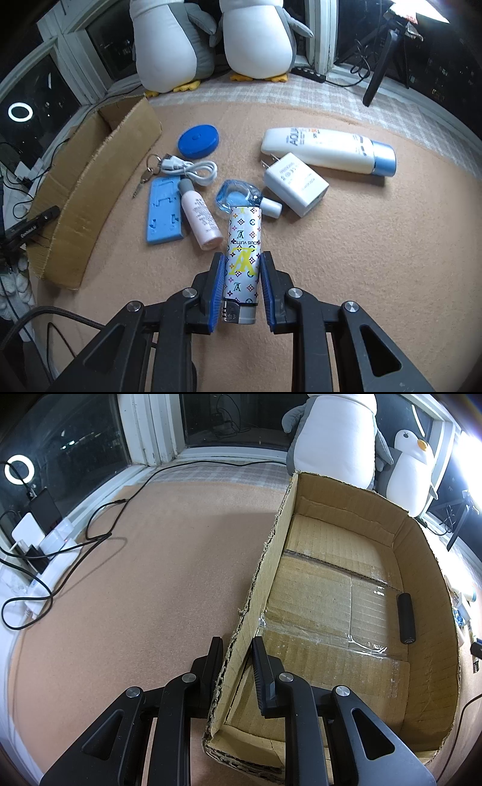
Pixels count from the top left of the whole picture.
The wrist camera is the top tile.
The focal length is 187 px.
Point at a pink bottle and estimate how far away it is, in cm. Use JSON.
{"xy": [200, 218], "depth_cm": 14.7}
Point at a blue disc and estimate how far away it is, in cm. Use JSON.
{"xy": [198, 141], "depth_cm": 19.8}
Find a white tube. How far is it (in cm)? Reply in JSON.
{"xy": [329, 149], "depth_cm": 15.5}
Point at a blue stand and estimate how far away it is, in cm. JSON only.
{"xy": [163, 211], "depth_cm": 17.1}
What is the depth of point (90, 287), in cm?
15.0
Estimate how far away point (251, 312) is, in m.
0.097
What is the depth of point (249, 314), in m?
0.097
